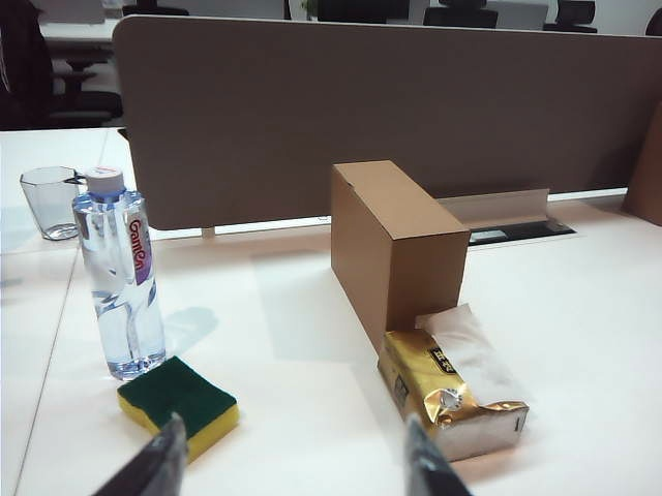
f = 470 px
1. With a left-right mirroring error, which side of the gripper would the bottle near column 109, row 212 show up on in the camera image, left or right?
Right.
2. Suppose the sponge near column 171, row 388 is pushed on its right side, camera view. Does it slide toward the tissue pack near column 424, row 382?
No.
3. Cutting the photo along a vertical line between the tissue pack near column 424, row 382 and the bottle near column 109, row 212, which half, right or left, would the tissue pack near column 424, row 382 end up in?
Right.
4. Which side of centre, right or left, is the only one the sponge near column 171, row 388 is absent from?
Right.
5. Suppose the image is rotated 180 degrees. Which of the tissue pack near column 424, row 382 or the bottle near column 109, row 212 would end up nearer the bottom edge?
The bottle.
